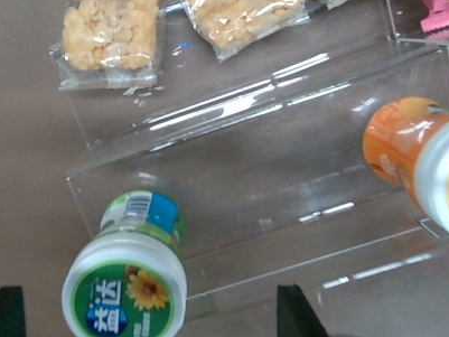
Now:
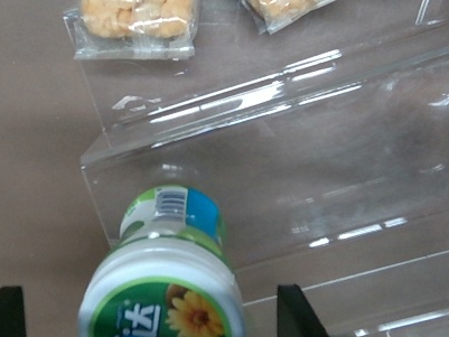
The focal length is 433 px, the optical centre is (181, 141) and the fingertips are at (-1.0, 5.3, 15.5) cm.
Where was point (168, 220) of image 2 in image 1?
[132, 218]
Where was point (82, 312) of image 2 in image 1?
[65, 288]
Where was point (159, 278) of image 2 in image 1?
[119, 261]
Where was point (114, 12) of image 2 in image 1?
[90, 50]
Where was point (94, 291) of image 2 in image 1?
[73, 272]
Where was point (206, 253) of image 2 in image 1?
[157, 242]
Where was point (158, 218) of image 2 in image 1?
[125, 218]
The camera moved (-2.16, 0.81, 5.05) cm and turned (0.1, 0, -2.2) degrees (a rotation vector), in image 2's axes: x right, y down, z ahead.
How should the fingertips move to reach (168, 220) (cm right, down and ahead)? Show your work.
Same point in image 1: (132, 218)
Lens distortion: small
Corrected for the turn = (132, 218) rotated by (-0.1, 0, 2.2) degrees = (129, 217)
Shift in x = 129 - 168 = -39 px
Pixels from centre = 129 - 181 = -52 px
Depth = (focal length * move right - pixels from centre * move ahead) / shift = (433 * (-2.16) - (-52) * 5.05) / (-39) = (-935.28 - (-262.6)) / (-39) = -672.68 / (-39) = 17.2 cm
Right of the camera = (x - centre x) * depth / focal length = (168 - 181) * 17.2 / 433 = -0.5 cm
Down from the camera = (y - centre y) * depth / focal length = (220 - 141) * 17.2 / 433 = 3.1 cm
From the fingertips = (right, down, depth) - fingertips = (-0.5, 3.1, 17.2) - (-1.0, 5.3, 15.5) = (0.5, -2.2, 1.7) cm
If I closed now, would that point be between the fingertips? no
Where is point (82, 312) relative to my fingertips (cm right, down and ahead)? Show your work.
Same point in image 1: (65, 288)
Lens distortion: small
Corrected for the turn = (65, 288) rotated by (-0.1, 0, 2.2) degrees = (59, 284)
Shift in y = 284 - 312 = -28 px
Pixels from centre = 284 - 141 = 143 px
Depth = (focal length * move down - pixels from centre * move ahead) / shift = (433 * 0.81 - 143 * 5.05) / (-28) = (350.73 - 722.15) / (-28) = -371.42 / (-28) = 13.3 cm
Right of the camera = (x - centre x) * depth / focal length = (82 - 181) * 13.3 / 433 = -3.0 cm
Down from the camera = (y - centre y) * depth / focal length = (312 - 141) * 13.3 / 433 = 5.3 cm
From the fingertips = (right, down, depth) - fingertips = (-3.0, 5.3, 13.3) - (-1.0, 5.3, 15.5) = (-2.0, 0.0, -2.2) cm
If I closed now, would that point be between the fingertips? maybe
